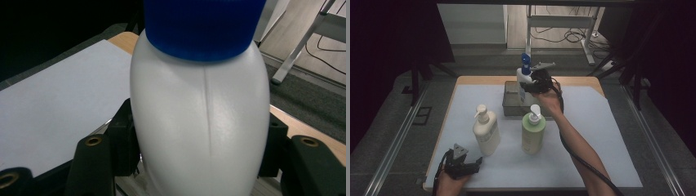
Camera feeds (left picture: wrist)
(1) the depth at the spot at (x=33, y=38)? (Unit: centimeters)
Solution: Its depth is about 124.5 centimeters.
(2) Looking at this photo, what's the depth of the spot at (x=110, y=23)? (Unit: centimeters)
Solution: 156.0 centimeters or so.
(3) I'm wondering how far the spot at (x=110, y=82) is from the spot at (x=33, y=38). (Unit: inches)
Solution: It's about 50.8 inches.
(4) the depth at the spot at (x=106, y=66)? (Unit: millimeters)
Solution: 390 millimeters or so.
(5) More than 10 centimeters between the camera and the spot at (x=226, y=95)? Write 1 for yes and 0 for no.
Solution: 0
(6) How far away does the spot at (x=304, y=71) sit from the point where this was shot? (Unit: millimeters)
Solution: The camera is 1355 millimeters from the spot at (x=304, y=71).
